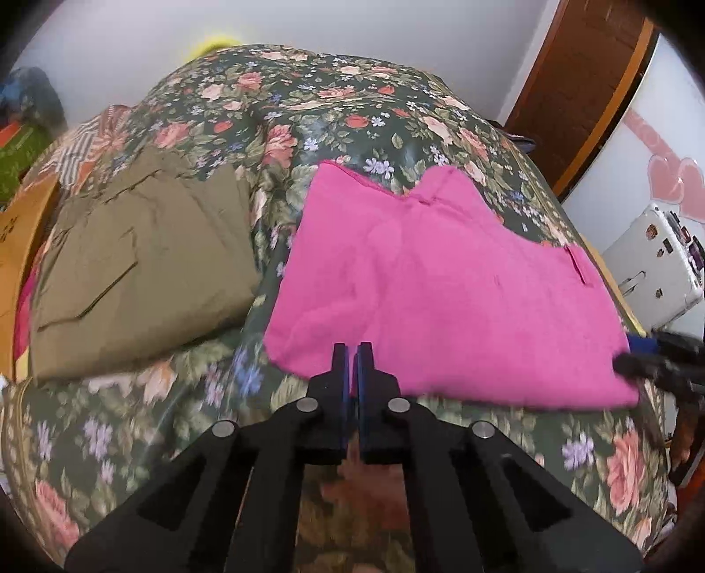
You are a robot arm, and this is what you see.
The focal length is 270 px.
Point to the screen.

I don't see any screen in this image.

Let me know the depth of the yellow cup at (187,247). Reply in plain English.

I can't find the yellow cup in this picture.

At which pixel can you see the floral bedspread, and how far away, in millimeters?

(352,110), 249 mm

